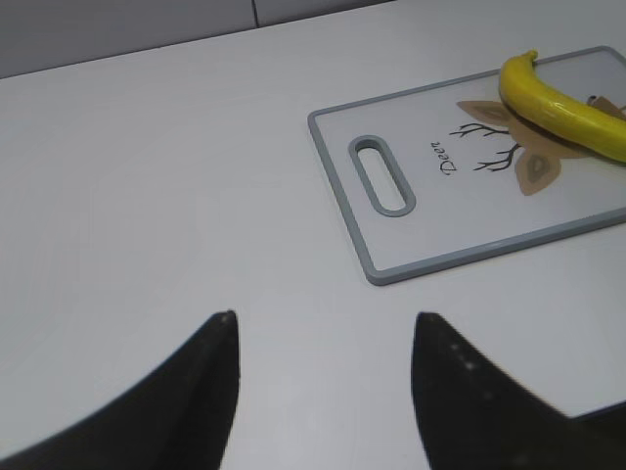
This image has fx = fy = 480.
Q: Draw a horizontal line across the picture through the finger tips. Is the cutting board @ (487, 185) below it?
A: no
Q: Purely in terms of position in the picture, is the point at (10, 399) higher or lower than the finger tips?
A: lower
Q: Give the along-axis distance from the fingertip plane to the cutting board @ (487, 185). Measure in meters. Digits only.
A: 0.323
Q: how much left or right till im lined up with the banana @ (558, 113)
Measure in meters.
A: right 0.220
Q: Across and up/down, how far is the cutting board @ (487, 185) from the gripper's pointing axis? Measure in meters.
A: right 0.152, down 0.052
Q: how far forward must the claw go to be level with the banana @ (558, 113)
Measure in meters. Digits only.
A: 0.355
